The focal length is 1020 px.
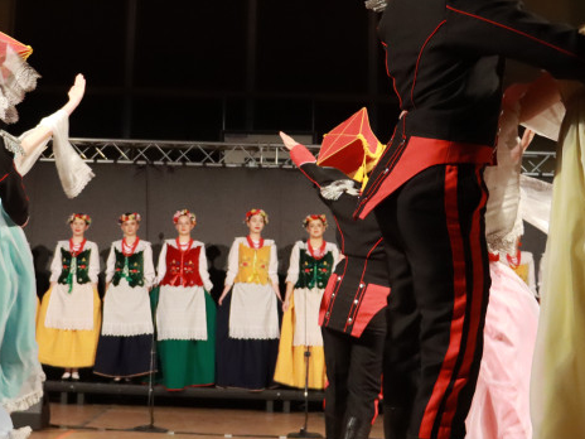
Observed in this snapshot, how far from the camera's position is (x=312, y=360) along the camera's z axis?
8.57 m

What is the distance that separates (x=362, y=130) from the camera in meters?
4.57

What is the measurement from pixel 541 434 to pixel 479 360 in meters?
0.21

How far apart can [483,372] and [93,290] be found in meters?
5.10

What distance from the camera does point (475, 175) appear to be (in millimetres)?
2368

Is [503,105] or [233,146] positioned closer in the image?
[503,105]

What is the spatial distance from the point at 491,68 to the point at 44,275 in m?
7.33

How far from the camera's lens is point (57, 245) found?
893cm

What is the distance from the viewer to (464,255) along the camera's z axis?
233 cm

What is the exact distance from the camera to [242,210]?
9.39 metres

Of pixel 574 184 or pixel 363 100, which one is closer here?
pixel 574 184

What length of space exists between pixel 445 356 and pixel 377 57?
8534 mm

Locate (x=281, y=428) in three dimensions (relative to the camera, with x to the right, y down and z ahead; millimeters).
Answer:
(-87, 1534, 7620)

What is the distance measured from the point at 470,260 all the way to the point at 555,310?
206 mm

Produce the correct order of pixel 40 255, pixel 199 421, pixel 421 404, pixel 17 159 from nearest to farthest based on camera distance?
pixel 421 404 < pixel 17 159 < pixel 199 421 < pixel 40 255

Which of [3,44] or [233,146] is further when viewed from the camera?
[233,146]

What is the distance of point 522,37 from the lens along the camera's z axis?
222cm

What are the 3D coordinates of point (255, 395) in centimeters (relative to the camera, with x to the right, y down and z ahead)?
(-32, 148, 870)

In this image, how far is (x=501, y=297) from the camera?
4565 mm

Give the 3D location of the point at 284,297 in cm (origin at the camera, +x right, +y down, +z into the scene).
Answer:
(-8, 69, 917)

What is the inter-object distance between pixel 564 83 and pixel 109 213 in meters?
7.18

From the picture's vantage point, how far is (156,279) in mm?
8868

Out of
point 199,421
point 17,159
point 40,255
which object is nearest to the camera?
point 17,159
